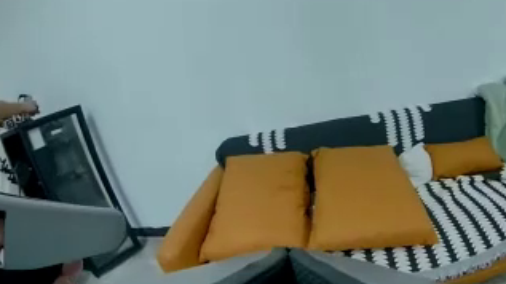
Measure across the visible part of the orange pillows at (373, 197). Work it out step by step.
Actual span ≈ 37.2 cm
Edge pixels: (312, 200), (418, 195)
Apparent span = √((418 − 312)² + (200 − 195)²) = 106 px
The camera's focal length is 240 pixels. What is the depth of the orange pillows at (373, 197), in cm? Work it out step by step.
Depth = focal length × actual span ÷ apparent span = 240 × 37.2 ÷ 106 = 84.2 cm
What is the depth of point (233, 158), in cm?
116.0
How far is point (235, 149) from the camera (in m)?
1.20
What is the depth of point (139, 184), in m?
1.39
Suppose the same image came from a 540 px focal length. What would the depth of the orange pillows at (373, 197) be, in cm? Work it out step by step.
Depth = focal length × actual span ÷ apparent span = 540 × 37.2 ÷ 106 = 189.5 cm
